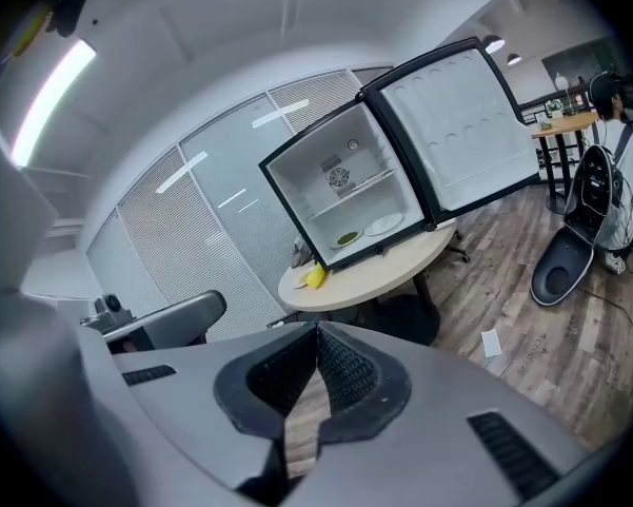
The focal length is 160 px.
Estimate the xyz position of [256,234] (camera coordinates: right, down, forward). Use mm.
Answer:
(-590, -184, 1500)

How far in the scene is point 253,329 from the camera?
168.7 cm

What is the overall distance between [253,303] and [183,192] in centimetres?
140.7

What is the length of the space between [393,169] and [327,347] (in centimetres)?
56.7

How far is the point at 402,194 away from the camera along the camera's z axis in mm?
508

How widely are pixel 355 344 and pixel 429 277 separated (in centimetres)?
143.6

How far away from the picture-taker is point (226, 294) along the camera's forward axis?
5.147 feet

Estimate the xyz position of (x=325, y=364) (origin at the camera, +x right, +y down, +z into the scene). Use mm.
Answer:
(6, 72, 93)

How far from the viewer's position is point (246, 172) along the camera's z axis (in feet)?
4.549

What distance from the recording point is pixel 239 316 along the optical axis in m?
1.633

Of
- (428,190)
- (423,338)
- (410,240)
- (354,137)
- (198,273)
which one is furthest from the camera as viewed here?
(198,273)

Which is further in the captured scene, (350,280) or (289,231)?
(289,231)

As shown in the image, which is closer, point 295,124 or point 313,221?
point 313,221

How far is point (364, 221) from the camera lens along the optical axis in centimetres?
69.6

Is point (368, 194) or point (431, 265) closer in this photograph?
point (368, 194)

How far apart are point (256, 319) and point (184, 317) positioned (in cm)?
183.2

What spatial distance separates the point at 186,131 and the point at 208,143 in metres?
0.317

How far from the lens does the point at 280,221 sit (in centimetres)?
151.5

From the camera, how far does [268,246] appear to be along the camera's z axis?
1538mm

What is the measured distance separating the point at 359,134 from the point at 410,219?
0.399 m

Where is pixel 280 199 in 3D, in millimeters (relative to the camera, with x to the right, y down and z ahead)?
(-124, -185, 524)

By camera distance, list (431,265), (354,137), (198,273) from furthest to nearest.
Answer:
(198,273), (431,265), (354,137)

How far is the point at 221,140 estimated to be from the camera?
128.8 cm
